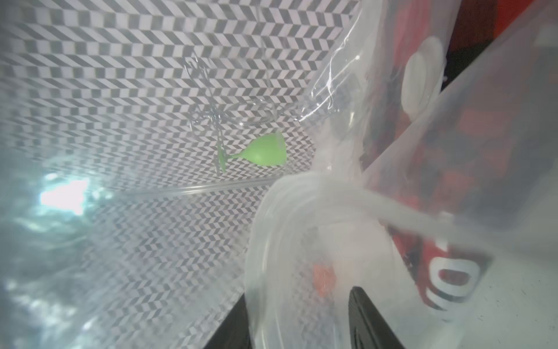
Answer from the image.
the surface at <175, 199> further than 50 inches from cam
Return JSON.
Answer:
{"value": false}
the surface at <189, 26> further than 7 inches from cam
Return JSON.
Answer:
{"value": true}
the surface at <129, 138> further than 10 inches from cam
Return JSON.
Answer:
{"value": true}
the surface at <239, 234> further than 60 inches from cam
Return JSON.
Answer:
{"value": false}
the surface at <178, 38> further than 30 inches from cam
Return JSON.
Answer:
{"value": false}
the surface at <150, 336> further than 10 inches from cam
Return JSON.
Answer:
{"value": true}
